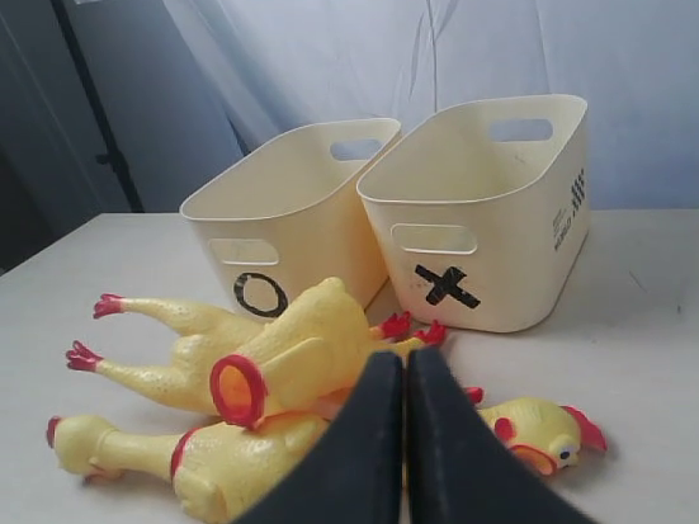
Give me the in-plane correction for aiming the gripper at the small chicken at pixel x=221, y=467.
11.9 cm to the left, 22.4 cm down

How far must the jaws travel forward to reach the level of the small chicken at pixel x=221, y=467?
23.7 cm

